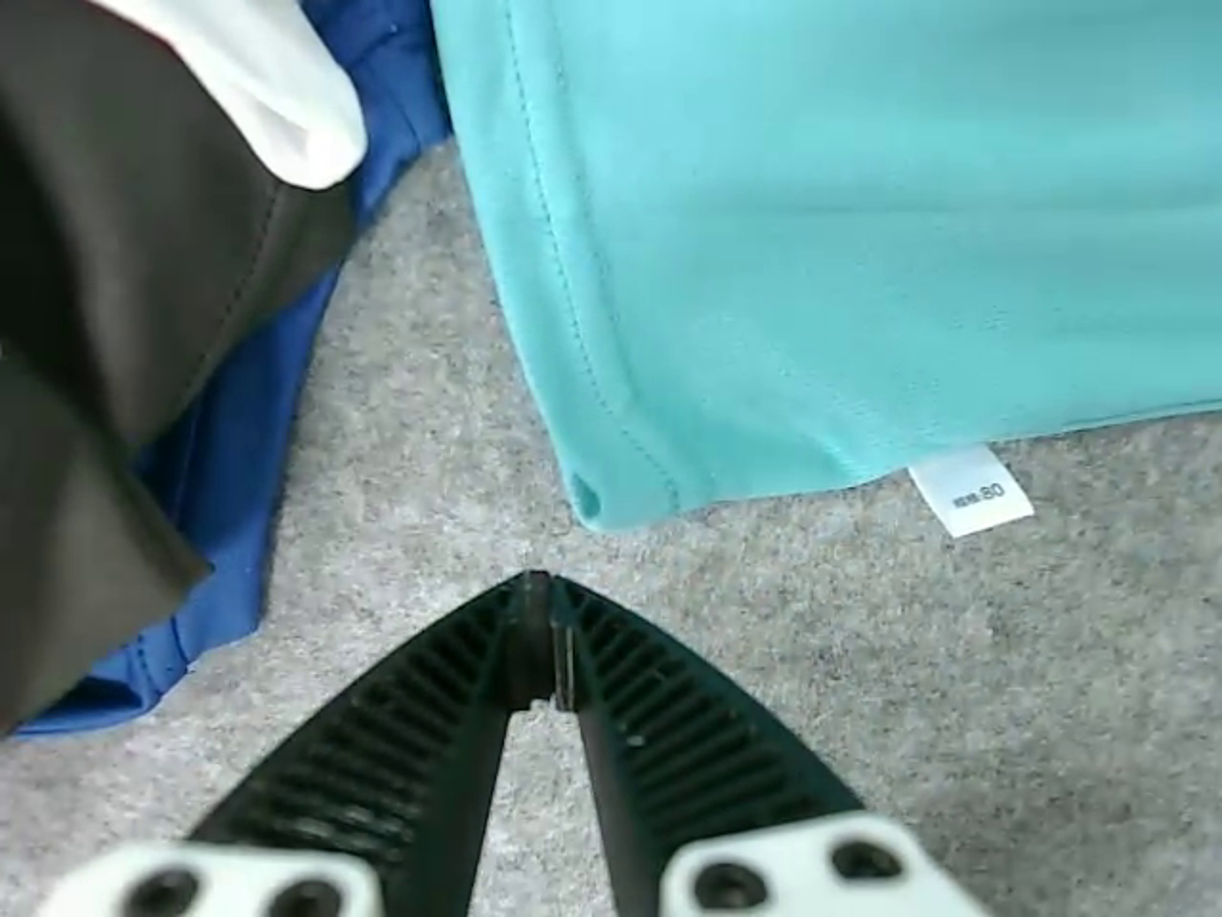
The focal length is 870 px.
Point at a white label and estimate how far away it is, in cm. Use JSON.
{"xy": [972, 493], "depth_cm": 17.2}
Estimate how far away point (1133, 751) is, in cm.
19.3
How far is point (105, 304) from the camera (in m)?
0.115
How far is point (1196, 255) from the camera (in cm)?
15.5
